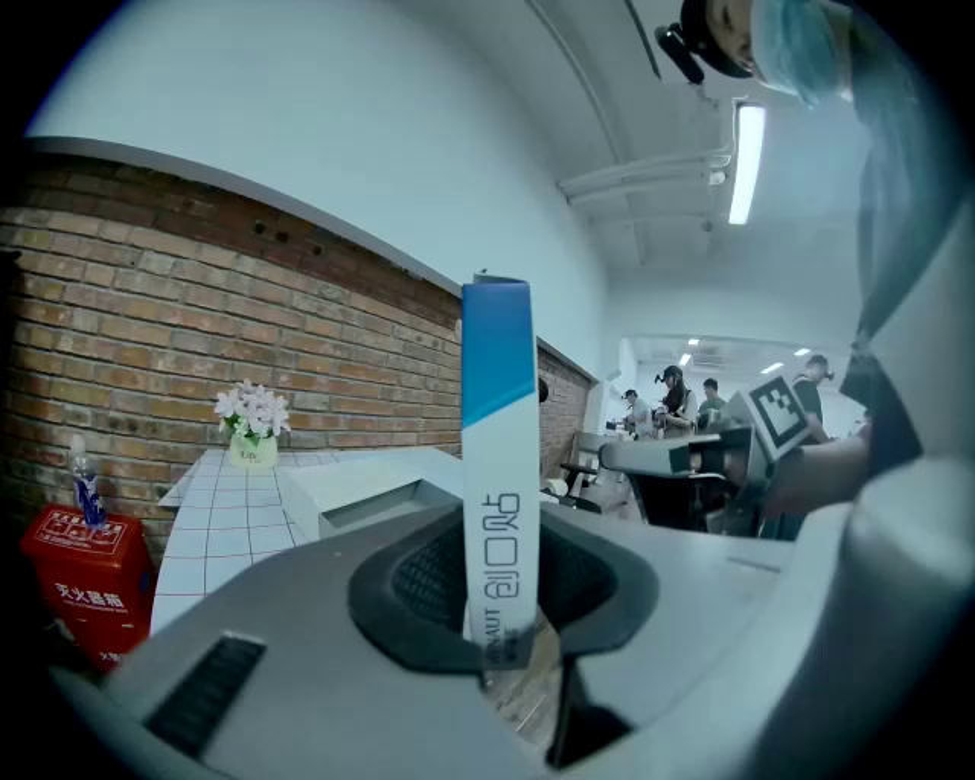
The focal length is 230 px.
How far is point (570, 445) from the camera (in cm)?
252.9
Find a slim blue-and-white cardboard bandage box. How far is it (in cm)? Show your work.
Pixel: (497, 442)
Opposite edges: (463, 465), (538, 465)
Size in the image = 538 − 463 = 75 px
Physical size ≈ 2.7 cm
Distance = focal length × physical size ÷ size in the image = 230 × 2.7 ÷ 75 = 8.3 cm
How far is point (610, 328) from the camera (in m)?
2.788
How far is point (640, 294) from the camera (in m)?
2.591
